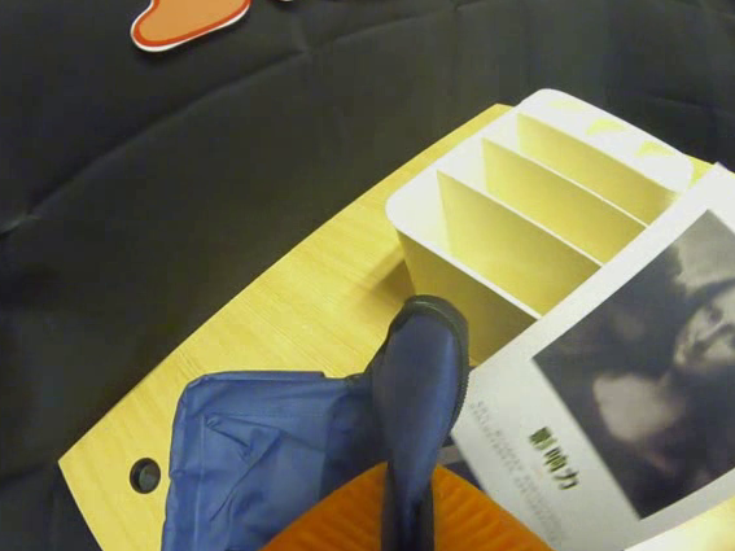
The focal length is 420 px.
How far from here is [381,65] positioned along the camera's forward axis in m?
0.516

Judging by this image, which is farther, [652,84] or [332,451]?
[652,84]

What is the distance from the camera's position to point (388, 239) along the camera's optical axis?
1.989ft

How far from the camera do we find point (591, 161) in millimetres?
430

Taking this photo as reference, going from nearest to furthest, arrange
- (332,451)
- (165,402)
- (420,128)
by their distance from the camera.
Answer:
(332,451), (165,402), (420,128)

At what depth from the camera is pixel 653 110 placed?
903 millimetres

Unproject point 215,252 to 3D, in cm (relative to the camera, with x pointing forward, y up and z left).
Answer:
(49.9, 3.5, 19.2)

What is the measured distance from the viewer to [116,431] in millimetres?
463

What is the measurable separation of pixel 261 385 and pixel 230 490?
11.5cm

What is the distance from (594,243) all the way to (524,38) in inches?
25.61

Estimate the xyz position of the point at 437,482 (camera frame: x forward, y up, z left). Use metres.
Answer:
(0.122, -0.079, -0.023)

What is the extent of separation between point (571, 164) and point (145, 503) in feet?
2.349

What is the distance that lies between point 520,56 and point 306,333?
0.809 m

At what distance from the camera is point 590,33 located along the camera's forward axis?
31.68 inches

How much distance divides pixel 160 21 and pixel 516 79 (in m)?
0.818

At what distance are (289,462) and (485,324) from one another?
227 mm

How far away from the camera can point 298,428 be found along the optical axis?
34.0cm

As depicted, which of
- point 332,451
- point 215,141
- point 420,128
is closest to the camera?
point 332,451

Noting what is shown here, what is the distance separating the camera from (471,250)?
1.509 feet

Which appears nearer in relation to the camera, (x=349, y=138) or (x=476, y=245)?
(x=476, y=245)

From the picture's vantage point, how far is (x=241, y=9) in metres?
0.310

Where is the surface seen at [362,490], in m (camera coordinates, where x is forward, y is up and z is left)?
(0.116, -0.078, 0.003)

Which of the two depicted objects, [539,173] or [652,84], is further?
[652,84]
